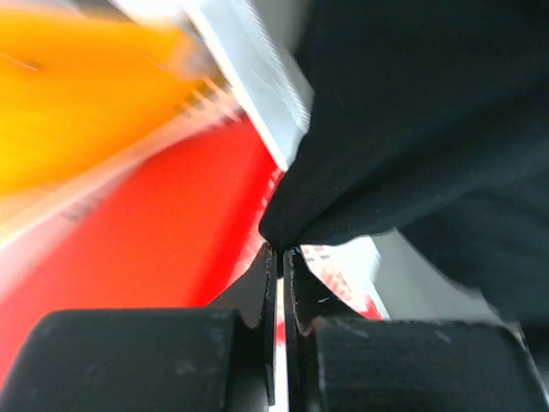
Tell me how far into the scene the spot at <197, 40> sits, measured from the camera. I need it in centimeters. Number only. 25.3
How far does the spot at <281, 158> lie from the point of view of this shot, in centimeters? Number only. 28.9
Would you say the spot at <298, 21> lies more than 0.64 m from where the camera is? no
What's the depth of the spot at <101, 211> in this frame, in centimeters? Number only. 34.5
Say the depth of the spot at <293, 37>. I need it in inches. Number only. 12.3
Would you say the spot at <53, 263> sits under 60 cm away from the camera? yes
